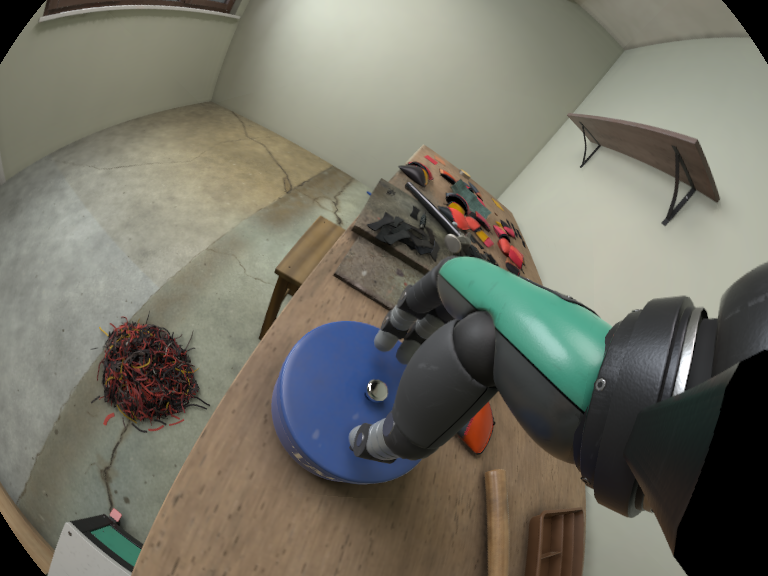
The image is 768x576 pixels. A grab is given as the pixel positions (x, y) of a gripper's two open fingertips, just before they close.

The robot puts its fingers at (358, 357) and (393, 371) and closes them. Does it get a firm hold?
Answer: No

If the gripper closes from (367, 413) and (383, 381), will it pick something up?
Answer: Yes

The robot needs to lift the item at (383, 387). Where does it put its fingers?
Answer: [[357, 374], [384, 413]]

